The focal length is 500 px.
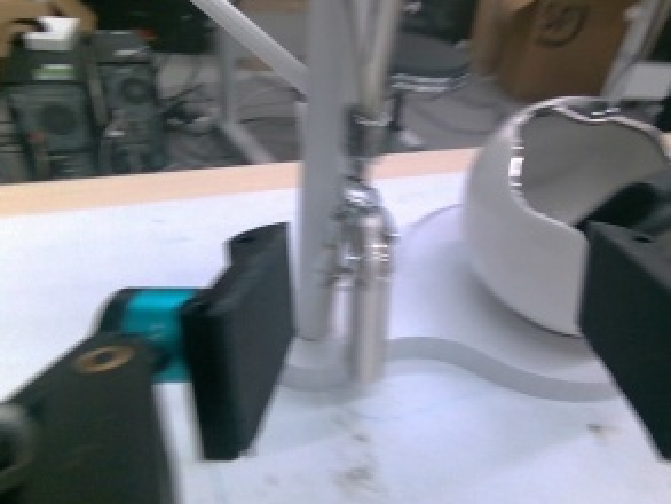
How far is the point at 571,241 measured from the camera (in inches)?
7.86

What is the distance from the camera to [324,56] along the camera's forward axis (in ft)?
0.551

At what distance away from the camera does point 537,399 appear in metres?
0.238

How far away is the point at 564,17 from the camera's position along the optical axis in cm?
231.2

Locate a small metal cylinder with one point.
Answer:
[367,289]

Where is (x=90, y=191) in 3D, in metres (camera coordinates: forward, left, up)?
(0.385, 0.177, 0.044)

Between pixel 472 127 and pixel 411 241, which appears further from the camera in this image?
pixel 472 127

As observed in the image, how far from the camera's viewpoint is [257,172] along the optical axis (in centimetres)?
41.9

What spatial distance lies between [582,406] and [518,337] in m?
0.046

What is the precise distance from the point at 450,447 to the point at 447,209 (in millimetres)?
183

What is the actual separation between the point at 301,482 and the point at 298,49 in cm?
185.5

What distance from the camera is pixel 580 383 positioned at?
0.234m

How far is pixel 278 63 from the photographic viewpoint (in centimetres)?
17.2

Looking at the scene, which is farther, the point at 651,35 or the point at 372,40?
the point at 651,35

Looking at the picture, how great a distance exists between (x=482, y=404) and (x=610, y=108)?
0.165 m

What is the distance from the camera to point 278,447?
211mm

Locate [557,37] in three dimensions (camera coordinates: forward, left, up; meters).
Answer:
(2.373, -1.112, 1.074)

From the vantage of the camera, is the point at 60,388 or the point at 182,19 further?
the point at 182,19
